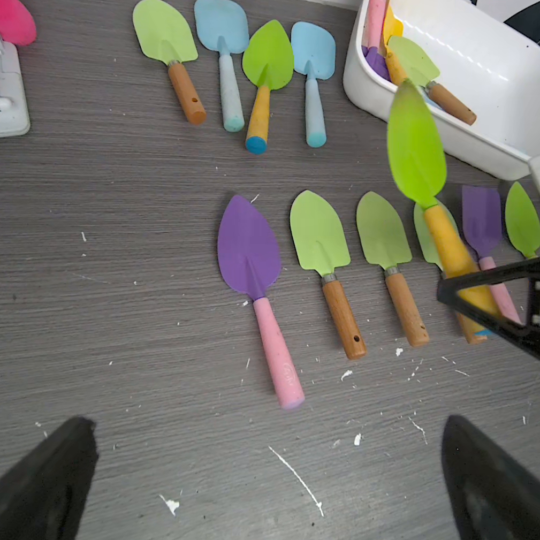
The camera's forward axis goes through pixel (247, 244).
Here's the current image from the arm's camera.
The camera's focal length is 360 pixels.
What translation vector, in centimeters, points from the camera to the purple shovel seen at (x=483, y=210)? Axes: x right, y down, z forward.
[31.9, -3.6, 51.5]
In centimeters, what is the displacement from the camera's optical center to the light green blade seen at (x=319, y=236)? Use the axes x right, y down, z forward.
[7.2, 0.0, 43.7]
